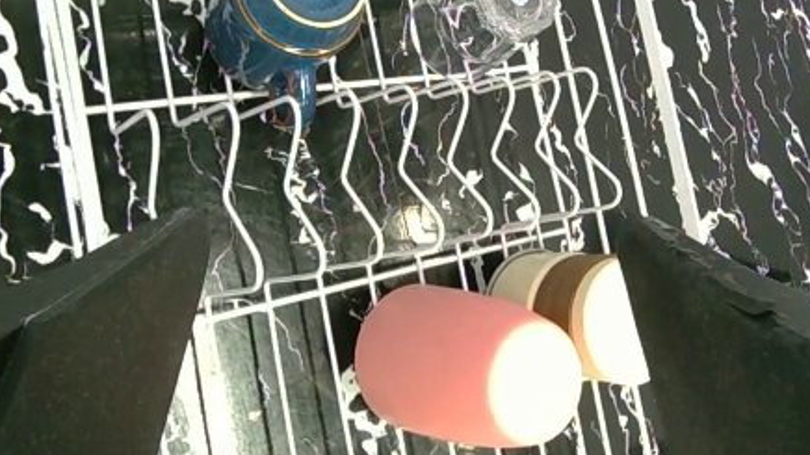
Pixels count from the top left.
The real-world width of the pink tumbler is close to seven centimetres.
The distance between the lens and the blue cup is thirty-one centimetres.
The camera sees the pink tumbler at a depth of thirty-two centimetres.
